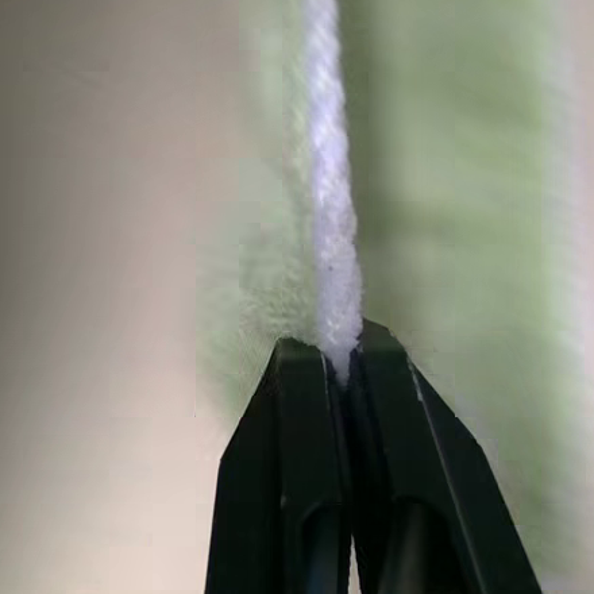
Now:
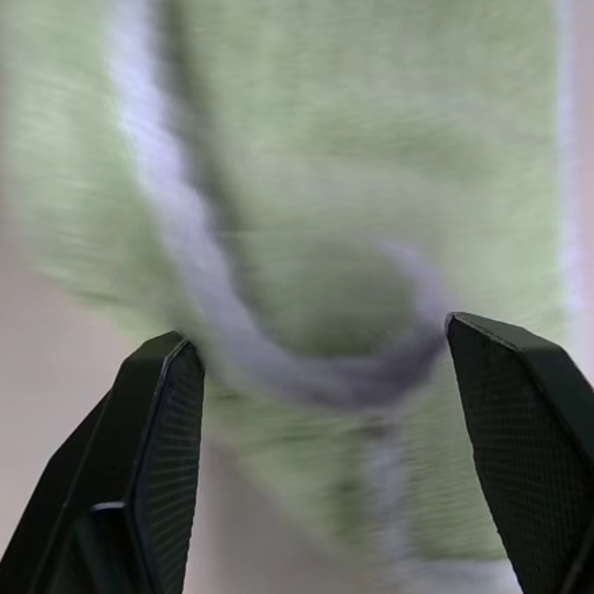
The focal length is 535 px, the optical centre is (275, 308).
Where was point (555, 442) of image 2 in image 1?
on the gripper
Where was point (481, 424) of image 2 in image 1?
on the gripper
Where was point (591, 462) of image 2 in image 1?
on the gripper
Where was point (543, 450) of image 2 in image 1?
on the gripper
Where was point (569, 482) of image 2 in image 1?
on the gripper
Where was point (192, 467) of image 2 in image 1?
on the gripper
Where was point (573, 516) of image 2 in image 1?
on the gripper
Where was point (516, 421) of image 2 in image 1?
on the gripper
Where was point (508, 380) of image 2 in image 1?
on the gripper
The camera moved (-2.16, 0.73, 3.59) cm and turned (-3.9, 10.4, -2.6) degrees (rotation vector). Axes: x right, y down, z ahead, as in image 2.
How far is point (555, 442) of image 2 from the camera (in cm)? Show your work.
In image 1: it moves with the camera, so can't triangulate
Estimated depth ≈ 6.5 cm
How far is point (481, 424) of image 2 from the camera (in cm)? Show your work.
In image 1: it moves with the camera, so can't triangulate
Estimated depth ≈ 8.7 cm
